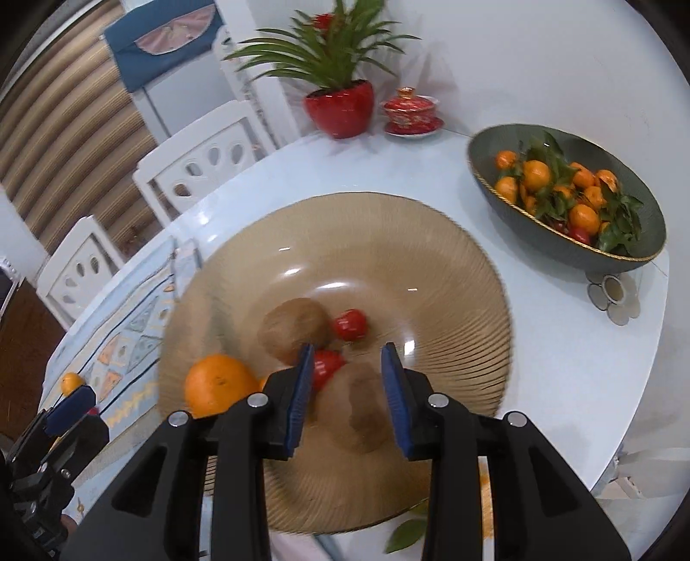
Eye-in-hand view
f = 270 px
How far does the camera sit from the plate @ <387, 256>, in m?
0.243 meters
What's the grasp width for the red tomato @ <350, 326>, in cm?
2.7 centimeters
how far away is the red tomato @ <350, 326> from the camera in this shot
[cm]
21.3 centimeters
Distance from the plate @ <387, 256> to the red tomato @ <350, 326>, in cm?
7.5 centimeters
